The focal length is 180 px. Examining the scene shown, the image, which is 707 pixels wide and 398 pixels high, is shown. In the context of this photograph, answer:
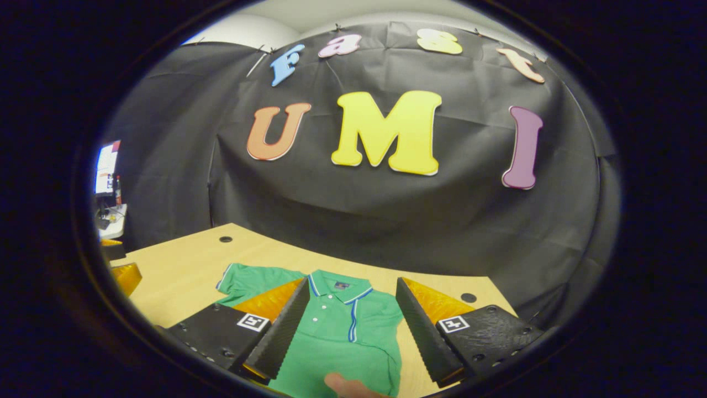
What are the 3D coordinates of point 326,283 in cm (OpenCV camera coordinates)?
(-7.6, 23.6, 41.9)

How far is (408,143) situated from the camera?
479 millimetres

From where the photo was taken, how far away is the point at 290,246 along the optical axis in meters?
0.61

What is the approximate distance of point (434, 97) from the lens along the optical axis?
0.42 metres

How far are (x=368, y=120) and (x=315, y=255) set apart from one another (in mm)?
548

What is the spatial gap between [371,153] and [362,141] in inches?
2.31

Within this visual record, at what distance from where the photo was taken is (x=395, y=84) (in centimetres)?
46.2

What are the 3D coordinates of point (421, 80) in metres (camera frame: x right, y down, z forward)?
(0.223, -0.474, 0.426)

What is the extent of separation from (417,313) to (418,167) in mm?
463

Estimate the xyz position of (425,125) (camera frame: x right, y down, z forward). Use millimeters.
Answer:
(208, -266, 450)

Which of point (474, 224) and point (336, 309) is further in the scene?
point (474, 224)

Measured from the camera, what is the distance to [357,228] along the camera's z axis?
0.59 metres

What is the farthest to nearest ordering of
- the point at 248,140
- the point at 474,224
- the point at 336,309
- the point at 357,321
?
the point at 248,140 → the point at 474,224 → the point at 336,309 → the point at 357,321

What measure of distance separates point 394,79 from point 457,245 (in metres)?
0.67

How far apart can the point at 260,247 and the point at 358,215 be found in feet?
1.25

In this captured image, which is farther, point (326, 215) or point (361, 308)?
point (326, 215)

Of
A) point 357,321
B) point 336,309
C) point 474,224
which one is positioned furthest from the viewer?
point 474,224

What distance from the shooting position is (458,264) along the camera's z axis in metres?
0.50

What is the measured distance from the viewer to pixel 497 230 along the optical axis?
1.387 ft

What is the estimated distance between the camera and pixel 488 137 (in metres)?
0.37

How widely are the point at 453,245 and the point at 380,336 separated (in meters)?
0.39

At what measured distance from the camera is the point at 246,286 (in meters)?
0.33
